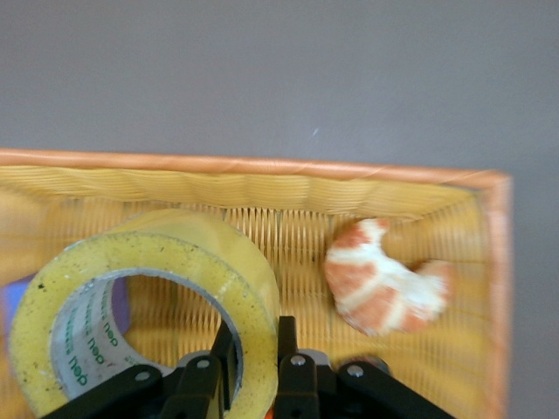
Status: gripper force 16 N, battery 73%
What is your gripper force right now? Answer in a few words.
It is 16 N.
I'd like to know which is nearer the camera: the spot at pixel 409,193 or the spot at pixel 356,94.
The spot at pixel 409,193.
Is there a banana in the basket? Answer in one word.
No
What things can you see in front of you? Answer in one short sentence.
I see a woven basket holding a roll of yellow tape, a curved orange-and-white striped item and something purple, with my black gripper in front and a grey surface behind.
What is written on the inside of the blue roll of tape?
The roll of tape is yellow, not blue, and the green print inside it is too blurry to read with certainty.
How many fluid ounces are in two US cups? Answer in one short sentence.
Two US cups hold 16 fluid ounces.
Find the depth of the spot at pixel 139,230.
Roughly 124 millimeters.
